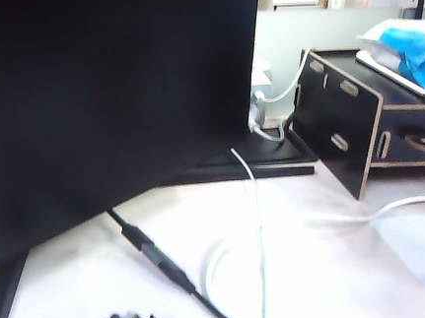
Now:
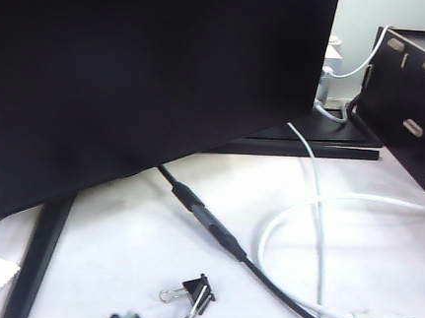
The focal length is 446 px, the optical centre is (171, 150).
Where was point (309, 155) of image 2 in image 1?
[250, 177]
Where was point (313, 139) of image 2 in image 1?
[254, 161]
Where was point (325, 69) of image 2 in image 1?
[257, 95]
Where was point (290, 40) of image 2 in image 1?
[214, 79]
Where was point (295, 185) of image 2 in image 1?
[239, 210]
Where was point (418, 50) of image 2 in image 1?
[335, 71]
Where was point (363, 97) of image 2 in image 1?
[297, 114]
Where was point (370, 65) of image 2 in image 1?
[298, 85]
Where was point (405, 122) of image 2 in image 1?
[333, 138]
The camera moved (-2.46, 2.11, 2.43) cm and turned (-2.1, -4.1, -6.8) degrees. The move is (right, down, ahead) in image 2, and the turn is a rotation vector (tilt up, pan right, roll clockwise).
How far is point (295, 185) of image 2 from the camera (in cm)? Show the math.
Same point in image 1: (239, 210)
Lens distortion: small
With the camera's turn undone = (239, 210) rotated by (2.1, 4.1, 6.8) degrees = (265, 204)
Parallax in x = 265 - 295 = -30 px
Pixels from centre = 265 - 171 = 94 px
Depth = (focal length * move right - pixels from centre * move ahead) / parallax = (446 * (-2.46) - 94 * 2.43) / (-30) = (-1097.16 - 228.42) / (-30) = -1325.58 / (-30) = 44.2 cm
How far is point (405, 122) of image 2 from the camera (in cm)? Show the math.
Same point in image 1: (333, 138)
Lens distortion: small
With the camera's turn undone = (333, 138) rotated by (2.1, 4.1, 6.8) degrees = (372, 143)
Parallax in x = 372 - 405 = -33 px
Pixels from centre = 372 - 171 = 201 px
Depth = (focal length * move right - pixels from centre * move ahead) / parallax = (446 * (-2.46) - 201 * 2.43) / (-33) = (-1097.16 - 488.43) / (-33) = -1585.59 / (-33) = 48.0 cm
